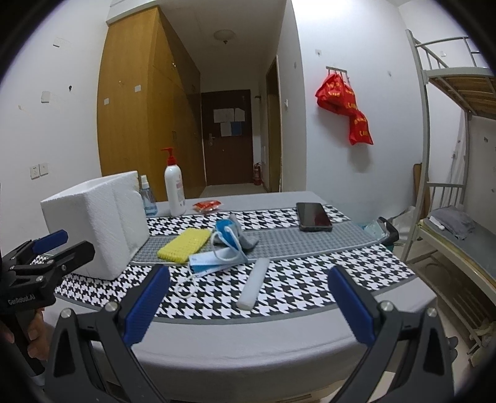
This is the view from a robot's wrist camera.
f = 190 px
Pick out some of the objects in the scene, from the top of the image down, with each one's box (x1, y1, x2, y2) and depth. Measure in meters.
- wooden wardrobe: [97, 7, 206, 201]; 1.253 m
- red plastic bag: [316, 73, 373, 145]; 1.090 m
- white pump bottle: [162, 148, 186, 217]; 0.499 m
- red fire extinguisher: [253, 163, 262, 186]; 3.868 m
- white foam box: [41, 171, 149, 280]; 0.258 m
- clear spray bottle: [140, 175, 158, 217]; 0.548 m
- red snack packet: [193, 200, 222, 213]; 0.534 m
- black smartphone: [296, 203, 332, 232]; 0.455 m
- blue face mask: [176, 219, 248, 298]; 0.292 m
- yellow sponge: [157, 228, 211, 263]; 0.335 m
- white cylindrical stick: [236, 258, 270, 311]; 0.228 m

